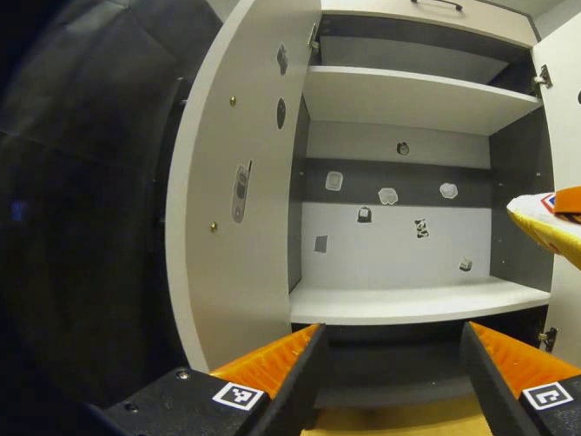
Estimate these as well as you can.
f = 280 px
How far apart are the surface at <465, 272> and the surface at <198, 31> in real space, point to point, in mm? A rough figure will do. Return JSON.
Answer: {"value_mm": 1217}
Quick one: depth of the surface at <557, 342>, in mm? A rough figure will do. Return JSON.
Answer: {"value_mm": 264}
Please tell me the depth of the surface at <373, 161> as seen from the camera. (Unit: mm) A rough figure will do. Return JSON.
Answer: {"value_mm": 636}
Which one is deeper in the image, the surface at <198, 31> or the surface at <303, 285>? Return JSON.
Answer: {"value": "surface at <198, 31>"}
